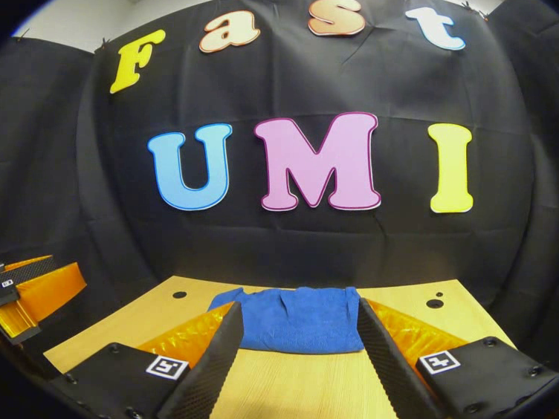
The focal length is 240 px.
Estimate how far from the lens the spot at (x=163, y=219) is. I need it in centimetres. It's about 81.0 centimetres away.
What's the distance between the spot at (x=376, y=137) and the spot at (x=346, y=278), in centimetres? roughly 50.8 centimetres
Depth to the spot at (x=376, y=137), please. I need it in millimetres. It's about 606 millimetres away.
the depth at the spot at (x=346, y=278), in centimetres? Looks like 73.4 centimetres.
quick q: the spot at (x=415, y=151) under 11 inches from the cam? No
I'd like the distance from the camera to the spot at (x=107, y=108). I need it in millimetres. 690 millimetres from the camera.
